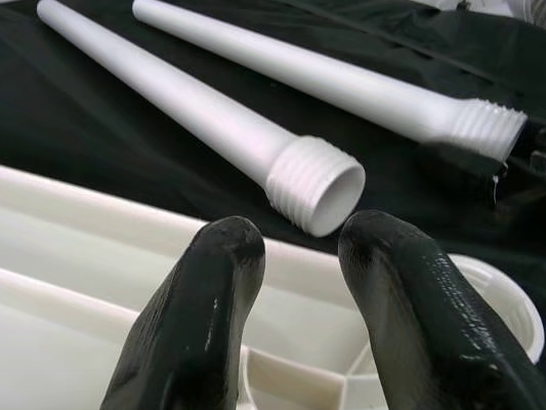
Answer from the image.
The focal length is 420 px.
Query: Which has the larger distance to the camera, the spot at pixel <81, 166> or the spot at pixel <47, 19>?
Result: The spot at pixel <47, 19>.
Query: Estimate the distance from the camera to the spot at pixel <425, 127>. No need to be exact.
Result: 11 in.
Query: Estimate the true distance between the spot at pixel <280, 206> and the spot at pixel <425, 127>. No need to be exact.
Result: 4 in.
